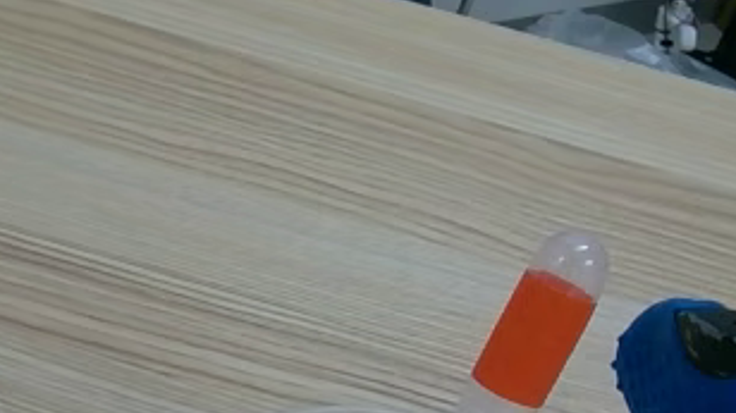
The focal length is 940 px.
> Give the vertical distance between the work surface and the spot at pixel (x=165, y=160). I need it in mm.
0 mm
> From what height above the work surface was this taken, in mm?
236 mm
